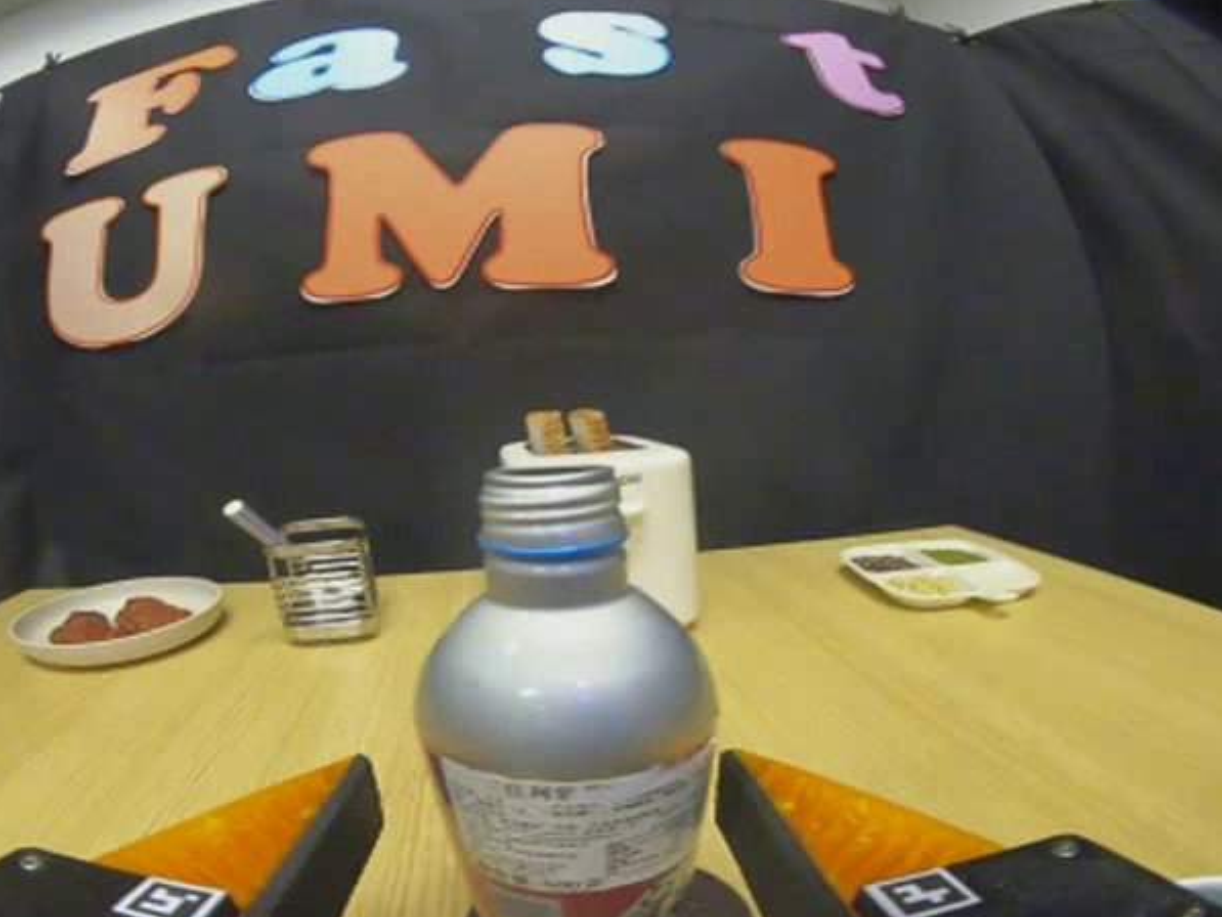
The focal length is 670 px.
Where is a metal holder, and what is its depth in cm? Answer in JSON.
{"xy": [324, 576], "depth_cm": 50.9}
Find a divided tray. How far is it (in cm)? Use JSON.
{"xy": [942, 572], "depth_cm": 52.6}
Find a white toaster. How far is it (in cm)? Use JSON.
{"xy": [660, 518], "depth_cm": 47.5}
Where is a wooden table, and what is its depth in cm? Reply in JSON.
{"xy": [1044, 713], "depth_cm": 28.4}
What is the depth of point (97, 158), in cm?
67.6
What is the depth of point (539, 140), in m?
0.70
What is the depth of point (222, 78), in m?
0.66
